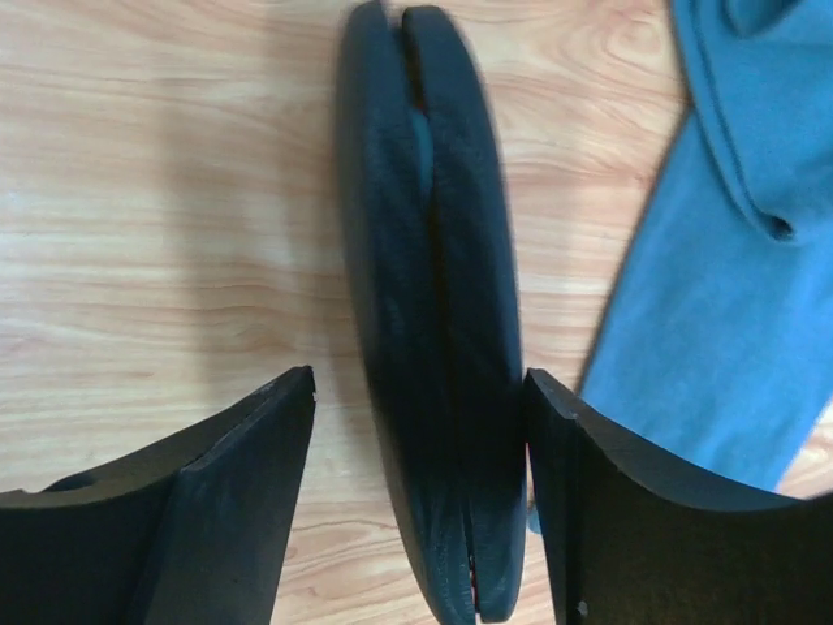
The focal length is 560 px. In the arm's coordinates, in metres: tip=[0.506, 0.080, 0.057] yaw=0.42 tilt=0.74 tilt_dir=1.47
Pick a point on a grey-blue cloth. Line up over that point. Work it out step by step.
Grey-blue cloth: at (832, 150)
Spot straight below the gripper: (416, 382)
Gap right in the image ≈ 0.169 m
Gap up in the image ≈ 0.064 m
Image right, in the arm's axes = (cos(yaw), sin(yaw)) = (cos(0.42), sin(0.42)) = (0.913, 0.408)
Image up, in the arm's axes = (-sin(yaw), cos(yaw)) = (-0.408, 0.913)
Move = gap right × image right + gap up × image up = 0.169 × (0.913, 0.408) + 0.064 × (-0.408, 0.913) = (0.128, 0.127) m
New position = tip + move = (0.506, 0.080) + (0.128, 0.127) = (0.634, 0.207) m
Distance to move = √(0.128² + 0.127²) = 0.180 m
Lined up to begin with (within 0.02 m)? 0.180 ≥ 0.02, so no
